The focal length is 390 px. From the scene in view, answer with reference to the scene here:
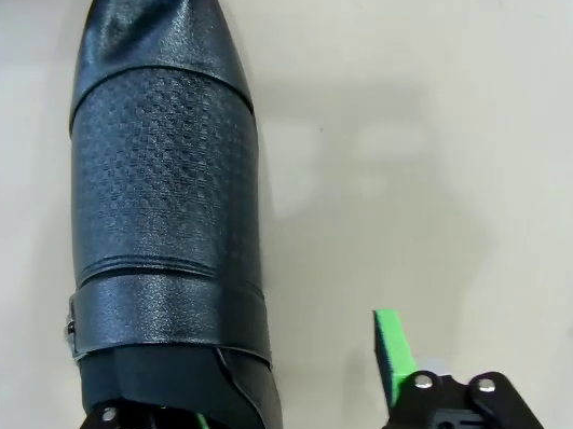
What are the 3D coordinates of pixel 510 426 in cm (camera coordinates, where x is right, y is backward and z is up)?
(5.4, -7.4, -5.1)

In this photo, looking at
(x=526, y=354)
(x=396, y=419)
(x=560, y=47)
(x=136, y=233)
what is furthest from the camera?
(x=526, y=354)

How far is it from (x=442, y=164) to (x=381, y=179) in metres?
0.03

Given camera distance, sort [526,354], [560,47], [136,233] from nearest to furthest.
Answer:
[136,233] → [560,47] → [526,354]

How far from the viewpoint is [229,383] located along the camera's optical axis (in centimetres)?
10.5

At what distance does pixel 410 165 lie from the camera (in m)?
0.18

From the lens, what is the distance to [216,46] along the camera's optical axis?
5.47 inches

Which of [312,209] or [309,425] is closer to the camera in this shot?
[312,209]

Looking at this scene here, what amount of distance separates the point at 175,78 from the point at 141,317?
0.08 metres

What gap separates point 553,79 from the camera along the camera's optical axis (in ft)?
0.56

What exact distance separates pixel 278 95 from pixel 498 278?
152 millimetres

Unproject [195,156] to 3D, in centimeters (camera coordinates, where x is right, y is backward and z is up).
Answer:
(-3.0, -12.8, 1.9)

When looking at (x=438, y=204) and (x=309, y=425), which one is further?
(x=309, y=425)

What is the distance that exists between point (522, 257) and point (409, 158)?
0.292 feet

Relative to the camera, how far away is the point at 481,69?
0.17 metres

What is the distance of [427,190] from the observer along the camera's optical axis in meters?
0.18

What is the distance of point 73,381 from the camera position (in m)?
0.21

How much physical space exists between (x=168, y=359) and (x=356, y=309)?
12.0 centimetres

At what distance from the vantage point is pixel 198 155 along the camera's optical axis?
0.421ft

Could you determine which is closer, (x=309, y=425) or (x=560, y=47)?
(x=560, y=47)

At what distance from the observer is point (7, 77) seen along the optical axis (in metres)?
0.17

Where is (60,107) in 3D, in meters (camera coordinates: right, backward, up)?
(-0.119, -0.179, 0.057)
